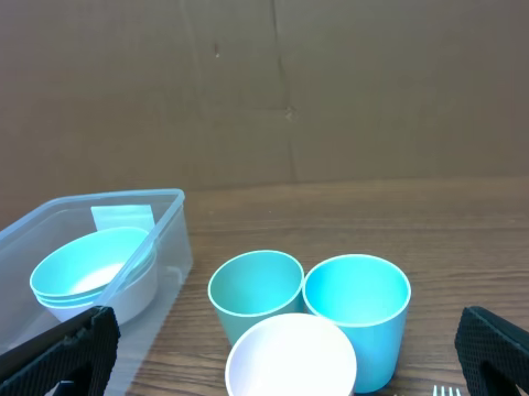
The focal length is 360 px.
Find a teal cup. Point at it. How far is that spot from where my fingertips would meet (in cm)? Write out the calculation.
Where the fingertips would meet: pixel (281, 327), depth ~ 9.5 cm
Teal cup: pixel (357, 292), depth ~ 29.6 cm
Forward = object depth - fingertip depth = 29.6 - 9.5 = 20.1 cm
Right of the fingertips ~ 6.3 cm
Down from the fingertips ~ 4.4 cm
Straight-line distance = sqrt(forward**2 + right**2 + down**2) = sqrt(20.1**2 + 6.3**2 + 4.4**2) = 21.5 cm
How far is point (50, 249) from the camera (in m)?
0.429
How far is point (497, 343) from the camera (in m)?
0.077
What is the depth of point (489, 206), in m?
0.492
